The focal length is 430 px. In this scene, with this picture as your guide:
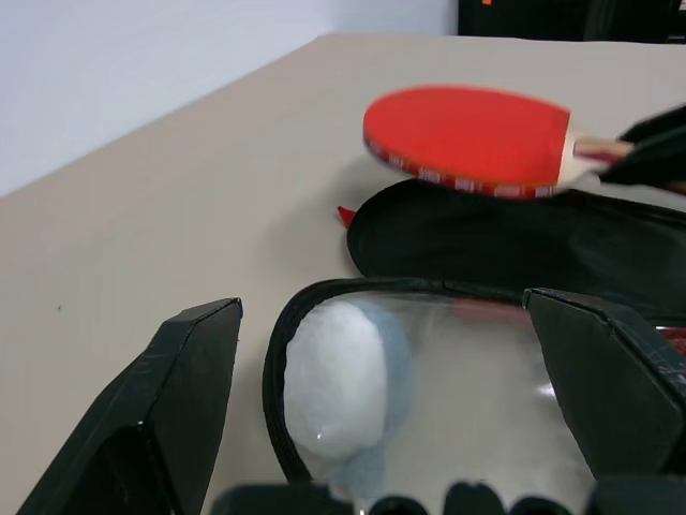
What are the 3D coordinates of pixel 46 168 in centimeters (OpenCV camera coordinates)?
(-38.1, -12.0, 53.7)

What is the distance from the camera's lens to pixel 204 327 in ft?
0.258

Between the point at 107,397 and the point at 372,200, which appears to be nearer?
the point at 107,397

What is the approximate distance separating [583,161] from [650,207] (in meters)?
0.084

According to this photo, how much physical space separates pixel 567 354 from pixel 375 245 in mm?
229

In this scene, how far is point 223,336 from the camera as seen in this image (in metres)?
0.089

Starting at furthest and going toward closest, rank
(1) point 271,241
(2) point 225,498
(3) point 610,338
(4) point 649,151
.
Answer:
(1) point 271,241 > (4) point 649,151 > (3) point 610,338 > (2) point 225,498

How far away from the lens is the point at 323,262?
0.313m

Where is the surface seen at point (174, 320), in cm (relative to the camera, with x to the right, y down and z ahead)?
(-3.1, 1.1, 7.8)

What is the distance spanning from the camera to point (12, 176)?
51.1 cm

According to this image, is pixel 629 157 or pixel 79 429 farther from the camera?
pixel 629 157

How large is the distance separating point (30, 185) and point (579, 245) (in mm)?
562

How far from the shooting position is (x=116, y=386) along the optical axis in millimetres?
63

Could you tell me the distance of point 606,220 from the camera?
309 millimetres

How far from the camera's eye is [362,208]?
1.114ft

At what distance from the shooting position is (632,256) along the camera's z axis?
0.921 feet

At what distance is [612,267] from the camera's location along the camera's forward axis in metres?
0.276

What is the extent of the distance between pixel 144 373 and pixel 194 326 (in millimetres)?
13

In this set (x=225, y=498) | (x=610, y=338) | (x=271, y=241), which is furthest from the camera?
(x=271, y=241)

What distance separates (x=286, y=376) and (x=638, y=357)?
0.129 meters

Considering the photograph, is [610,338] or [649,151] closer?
[610,338]

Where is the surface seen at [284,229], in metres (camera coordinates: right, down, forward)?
(-0.048, -0.027, 0.349)

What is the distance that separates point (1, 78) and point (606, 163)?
2.002 ft
